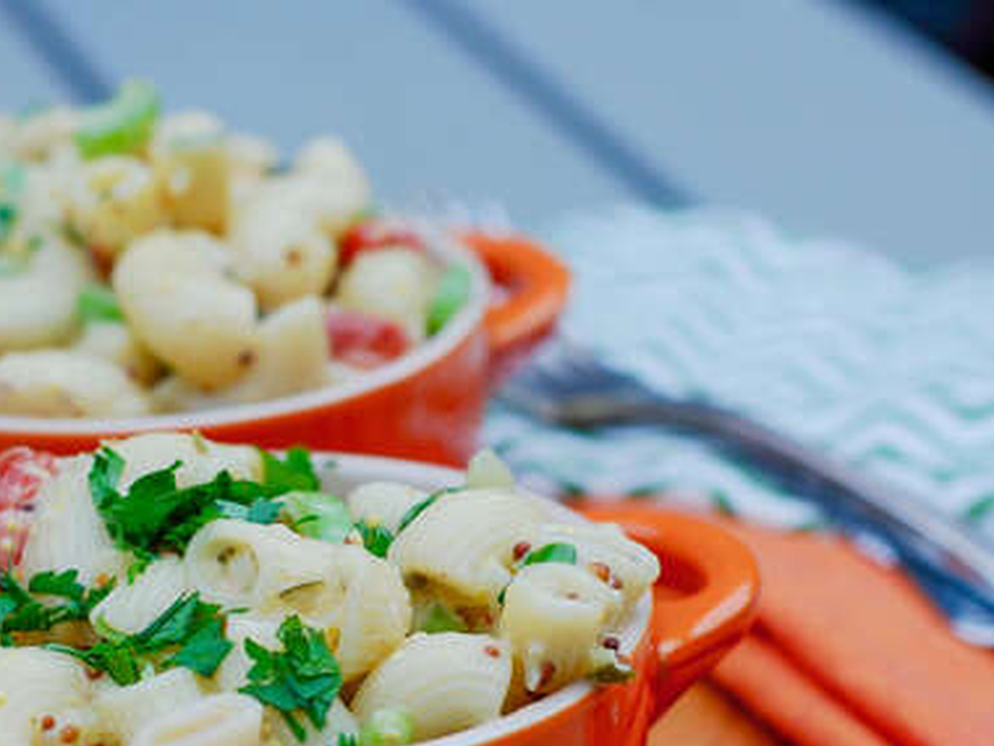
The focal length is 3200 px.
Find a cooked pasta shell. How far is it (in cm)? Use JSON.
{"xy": [440, 681], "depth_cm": 36.4}
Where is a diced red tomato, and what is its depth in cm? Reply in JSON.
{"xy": [6, 509], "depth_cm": 39.5}
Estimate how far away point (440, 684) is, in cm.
36.4
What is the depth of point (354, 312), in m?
0.487
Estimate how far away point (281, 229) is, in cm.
48.2
